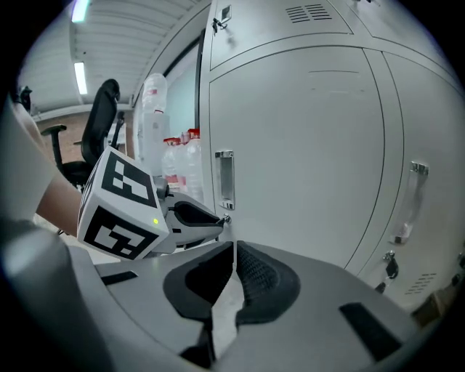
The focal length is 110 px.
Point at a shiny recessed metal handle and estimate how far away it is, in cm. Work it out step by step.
Location: (223, 158)
Endpoints: (224, 151), (226, 208)
Span in the image = √((226 − 224)² + (208 − 151)²) = 57 px
Actual span ≈ 12.1 cm
Depth = focal length × actual span ÷ span in the image = 110 × 12.1 ÷ 57 = 23.4 cm
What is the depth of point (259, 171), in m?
0.179
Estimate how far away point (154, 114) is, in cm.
86.8
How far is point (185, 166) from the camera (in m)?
0.673
